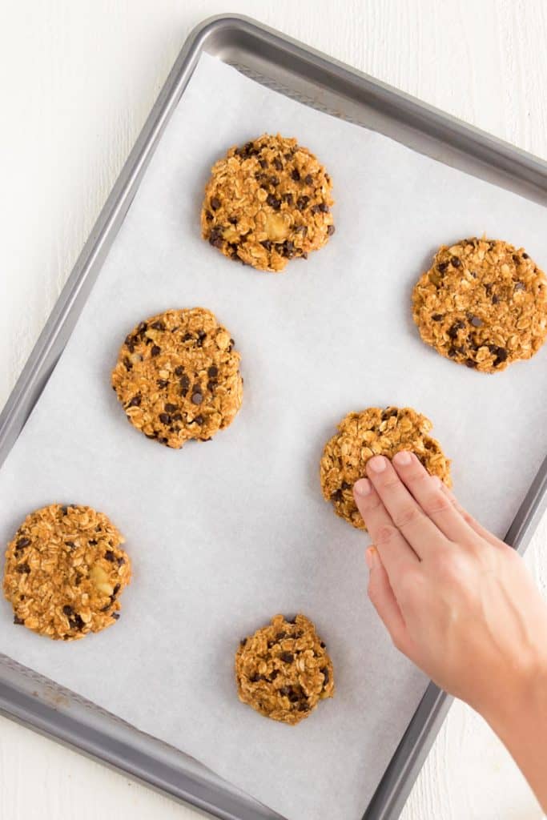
Give me the range from the camera to the surface at (13, 675). No need to be exact.
=> The depth is 0.77 meters.
Tell me how far into the scene the unbaked cookie at (178, 376) sits, measured from the camera. No need to be exact.
=> Its depth is about 0.77 meters.
distance from camera to the cookie dough round at (268, 202)? No need to be exact.
=> 0.77 meters, roughly.
What is the distance between the camera and the surface at (155, 423)? No need to be exact.
=> I'd estimate 0.77 meters.
